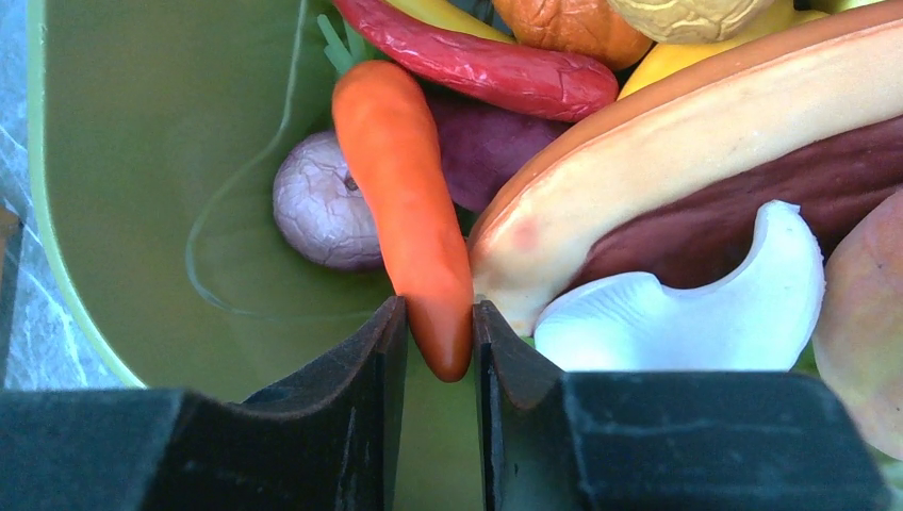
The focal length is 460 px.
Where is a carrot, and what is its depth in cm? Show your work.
Location: (383, 121)
Opposite edges: (377, 233), (452, 205)
Size in the image = √((452 − 377)² + (233 − 205)²) = 80 px
Real size ≈ 2.8 cm
Depth = focal length × real size ÷ size in the image = 460 × 2.8 ÷ 80 = 16.1 cm
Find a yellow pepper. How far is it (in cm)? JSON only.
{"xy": [669, 58], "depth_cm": 15.7}
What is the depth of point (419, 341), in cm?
14.2
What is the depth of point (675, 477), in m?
0.030
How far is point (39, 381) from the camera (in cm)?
43.2
